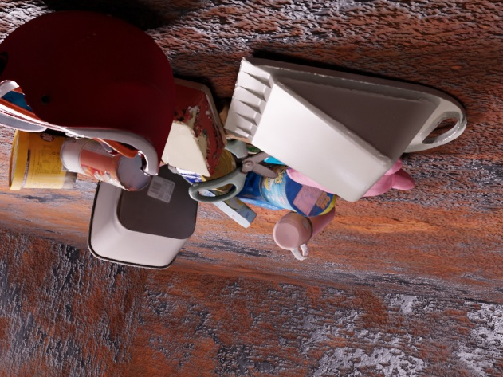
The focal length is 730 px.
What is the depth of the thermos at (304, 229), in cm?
138.1
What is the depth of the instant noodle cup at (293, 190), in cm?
124.6
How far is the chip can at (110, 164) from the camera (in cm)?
123.6
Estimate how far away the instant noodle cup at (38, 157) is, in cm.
135.2
